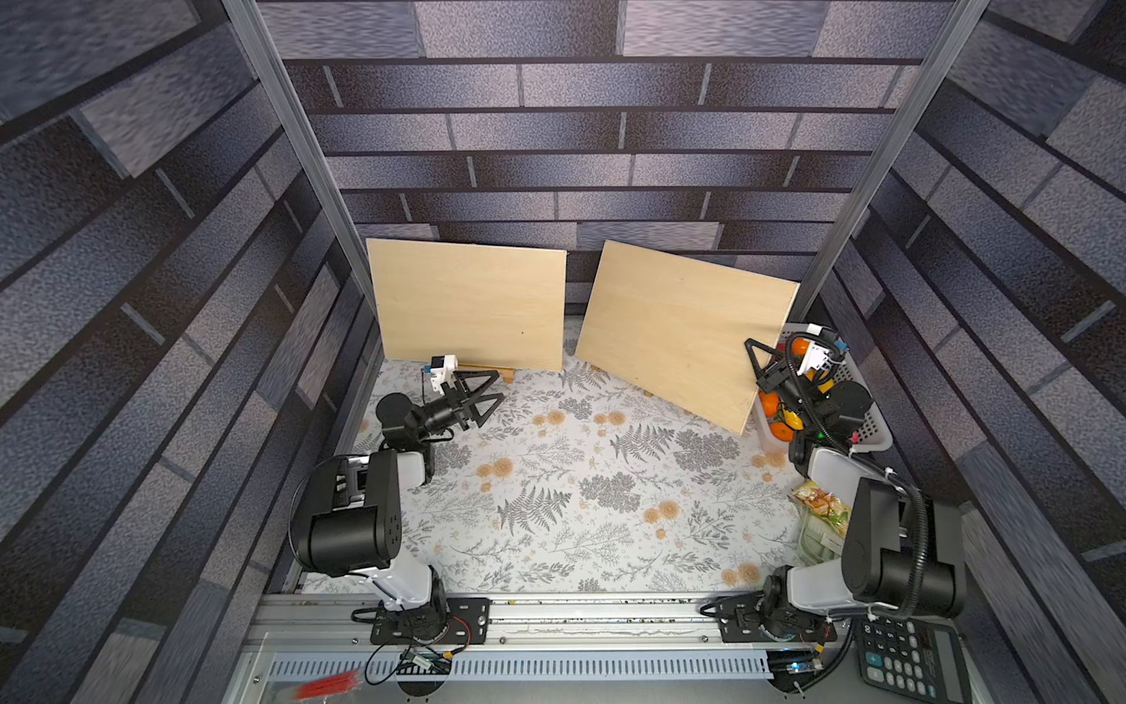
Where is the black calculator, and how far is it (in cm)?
(908, 653), 70.7 cm
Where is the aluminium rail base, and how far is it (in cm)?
(810, 649), 73.1 cm
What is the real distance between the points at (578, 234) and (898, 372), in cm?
76.4
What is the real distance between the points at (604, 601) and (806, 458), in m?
0.45
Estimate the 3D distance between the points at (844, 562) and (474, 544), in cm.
63.1
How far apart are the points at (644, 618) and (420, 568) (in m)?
0.42
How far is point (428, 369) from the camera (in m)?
0.82
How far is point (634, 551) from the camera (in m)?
0.84
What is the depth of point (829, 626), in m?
0.75
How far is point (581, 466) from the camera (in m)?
0.95
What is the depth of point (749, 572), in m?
0.81
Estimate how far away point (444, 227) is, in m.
1.05
